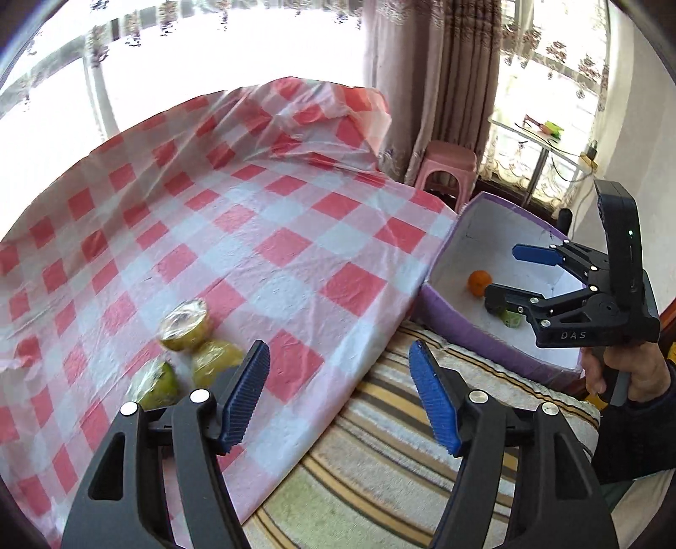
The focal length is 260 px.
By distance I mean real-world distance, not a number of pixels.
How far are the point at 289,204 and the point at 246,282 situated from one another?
0.523 feet

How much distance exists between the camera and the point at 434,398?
8.1 centimetres

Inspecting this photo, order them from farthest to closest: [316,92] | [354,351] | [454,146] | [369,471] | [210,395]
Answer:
[454,146]
[316,92]
[354,351]
[369,471]
[210,395]

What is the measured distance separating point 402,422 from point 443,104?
169.0cm

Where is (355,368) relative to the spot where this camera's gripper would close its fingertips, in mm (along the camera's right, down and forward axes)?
(15, 45, 96)

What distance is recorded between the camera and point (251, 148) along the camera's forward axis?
49.5cm

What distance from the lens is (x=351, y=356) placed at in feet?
0.77

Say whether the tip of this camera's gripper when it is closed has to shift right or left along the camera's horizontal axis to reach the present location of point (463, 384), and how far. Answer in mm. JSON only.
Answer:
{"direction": "right", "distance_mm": 44}

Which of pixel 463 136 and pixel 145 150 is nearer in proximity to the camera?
pixel 145 150

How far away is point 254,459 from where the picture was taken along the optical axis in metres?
0.17

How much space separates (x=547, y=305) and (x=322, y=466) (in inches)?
8.23

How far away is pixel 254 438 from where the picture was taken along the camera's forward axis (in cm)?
18.5

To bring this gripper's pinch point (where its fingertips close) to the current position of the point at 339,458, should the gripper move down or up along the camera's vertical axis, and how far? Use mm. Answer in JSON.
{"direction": "down", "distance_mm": 104}

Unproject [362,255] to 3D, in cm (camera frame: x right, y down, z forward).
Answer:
(2.8, -3.1, 31.9)

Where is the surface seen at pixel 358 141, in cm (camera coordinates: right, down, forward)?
(3.3, -24.6, 41.4)

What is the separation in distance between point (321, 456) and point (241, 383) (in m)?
0.14

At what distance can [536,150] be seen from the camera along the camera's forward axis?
1.26 meters

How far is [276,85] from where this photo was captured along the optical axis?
1.350 ft

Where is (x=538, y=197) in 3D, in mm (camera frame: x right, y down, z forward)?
(1456, -610, 1431)

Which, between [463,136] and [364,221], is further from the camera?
[463,136]

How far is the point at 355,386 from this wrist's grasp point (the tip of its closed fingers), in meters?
0.11

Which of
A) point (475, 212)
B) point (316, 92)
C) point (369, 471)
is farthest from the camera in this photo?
point (475, 212)

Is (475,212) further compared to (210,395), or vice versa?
(475,212)

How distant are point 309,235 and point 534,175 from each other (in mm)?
1527

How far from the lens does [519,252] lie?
0.778 feet

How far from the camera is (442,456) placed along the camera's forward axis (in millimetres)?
154

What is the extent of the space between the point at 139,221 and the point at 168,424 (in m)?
0.49
